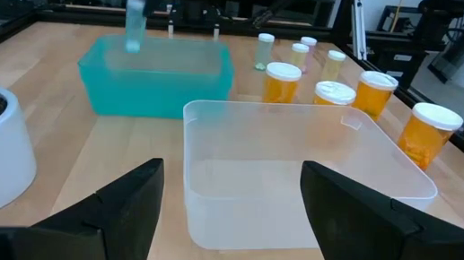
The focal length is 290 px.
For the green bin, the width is 18.1 cm.
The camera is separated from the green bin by 35.0 cm.
